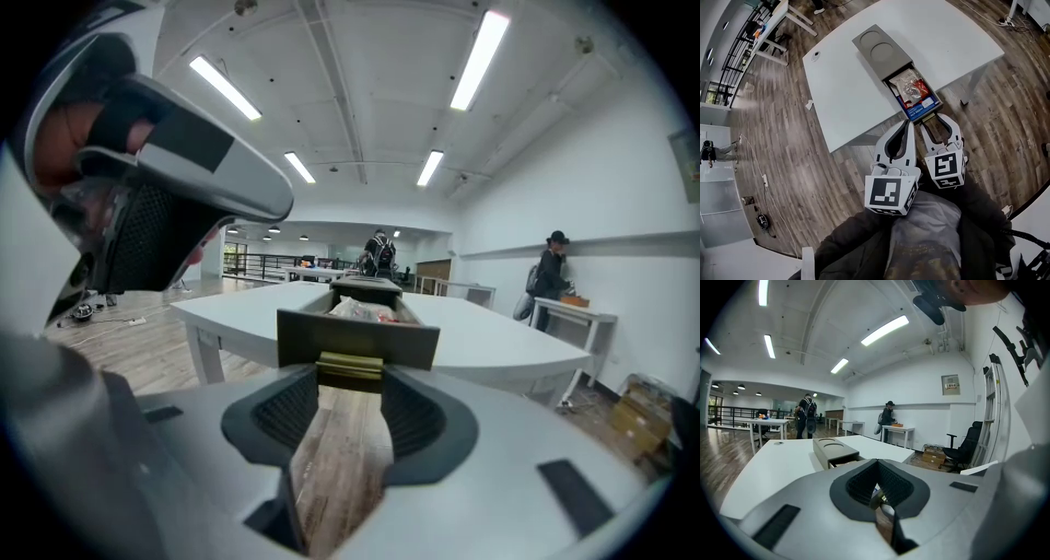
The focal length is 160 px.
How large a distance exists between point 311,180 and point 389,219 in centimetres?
231.0

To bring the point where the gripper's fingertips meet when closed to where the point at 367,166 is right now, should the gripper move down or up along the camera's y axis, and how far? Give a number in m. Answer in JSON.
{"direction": "up", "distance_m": 2.930}

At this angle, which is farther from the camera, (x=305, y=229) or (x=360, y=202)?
(x=305, y=229)

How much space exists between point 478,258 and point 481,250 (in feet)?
0.78

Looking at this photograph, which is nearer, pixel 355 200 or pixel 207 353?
pixel 207 353

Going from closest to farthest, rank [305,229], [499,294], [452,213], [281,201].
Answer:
[281,201]
[499,294]
[452,213]
[305,229]

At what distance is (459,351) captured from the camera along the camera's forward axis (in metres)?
0.19

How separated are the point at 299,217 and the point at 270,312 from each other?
202.21 inches

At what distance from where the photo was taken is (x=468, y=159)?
2368 millimetres

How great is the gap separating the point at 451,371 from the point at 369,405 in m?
1.03

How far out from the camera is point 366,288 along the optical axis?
0.25 m

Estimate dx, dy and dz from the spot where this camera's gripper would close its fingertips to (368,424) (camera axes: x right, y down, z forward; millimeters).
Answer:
(98, 745, 659)

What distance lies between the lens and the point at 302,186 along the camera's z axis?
4.53 metres

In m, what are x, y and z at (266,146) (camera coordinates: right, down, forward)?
(-1.992, -3.191, 2.942)

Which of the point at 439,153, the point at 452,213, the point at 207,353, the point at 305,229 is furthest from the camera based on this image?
the point at 305,229

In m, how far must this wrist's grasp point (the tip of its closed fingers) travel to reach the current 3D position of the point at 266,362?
0.15

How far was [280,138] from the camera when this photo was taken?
270.3 centimetres

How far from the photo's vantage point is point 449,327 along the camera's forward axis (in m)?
0.29

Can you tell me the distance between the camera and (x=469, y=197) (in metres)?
3.33

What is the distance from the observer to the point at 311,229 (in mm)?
5516

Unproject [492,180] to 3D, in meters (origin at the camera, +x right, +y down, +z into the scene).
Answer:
(2.814, -2.059, 2.382)

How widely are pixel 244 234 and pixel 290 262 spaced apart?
7.306 ft

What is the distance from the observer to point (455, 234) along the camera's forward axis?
4.07 meters

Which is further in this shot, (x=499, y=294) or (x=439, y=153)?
(x=499, y=294)

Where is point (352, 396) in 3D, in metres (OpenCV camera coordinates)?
(0.006, 0.760, 0.990)

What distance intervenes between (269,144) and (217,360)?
177.26 inches

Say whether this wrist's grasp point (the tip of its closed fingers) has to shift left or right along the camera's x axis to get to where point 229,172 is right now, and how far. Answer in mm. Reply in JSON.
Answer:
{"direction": "left", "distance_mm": 45}
